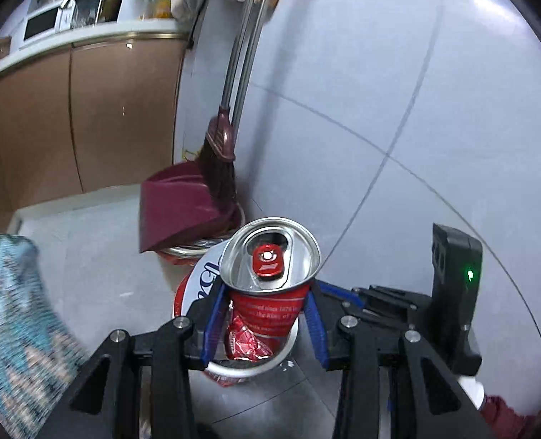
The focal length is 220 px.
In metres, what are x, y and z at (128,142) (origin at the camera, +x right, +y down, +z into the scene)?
(-0.585, -0.325, 0.734)

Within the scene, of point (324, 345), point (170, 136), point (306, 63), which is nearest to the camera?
point (324, 345)

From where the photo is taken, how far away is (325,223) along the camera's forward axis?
415mm

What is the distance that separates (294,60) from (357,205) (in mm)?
338

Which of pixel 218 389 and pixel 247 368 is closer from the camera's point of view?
pixel 247 368

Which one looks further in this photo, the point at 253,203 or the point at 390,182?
the point at 253,203

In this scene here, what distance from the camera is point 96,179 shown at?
73.8cm

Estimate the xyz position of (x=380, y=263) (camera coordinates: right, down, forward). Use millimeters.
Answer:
(177, 71, 319)

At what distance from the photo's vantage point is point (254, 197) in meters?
0.626

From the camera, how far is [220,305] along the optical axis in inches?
3.61

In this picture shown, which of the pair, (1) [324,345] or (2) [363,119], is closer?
(1) [324,345]

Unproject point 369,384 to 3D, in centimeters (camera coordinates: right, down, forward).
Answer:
(3.0, 4.9, 4.7)

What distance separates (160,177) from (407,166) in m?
0.617

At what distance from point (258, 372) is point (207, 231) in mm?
319

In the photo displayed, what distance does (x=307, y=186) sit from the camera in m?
0.440

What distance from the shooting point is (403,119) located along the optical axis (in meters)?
0.242

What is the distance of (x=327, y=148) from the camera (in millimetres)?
374

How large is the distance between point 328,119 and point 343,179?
0.114 m

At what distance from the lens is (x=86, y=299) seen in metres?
0.510

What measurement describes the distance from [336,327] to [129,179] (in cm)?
104.1

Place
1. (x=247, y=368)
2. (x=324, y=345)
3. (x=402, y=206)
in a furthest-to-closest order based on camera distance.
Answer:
(x=247, y=368), (x=402, y=206), (x=324, y=345)

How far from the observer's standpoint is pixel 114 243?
0.712 m

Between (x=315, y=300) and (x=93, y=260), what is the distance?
87.6 centimetres
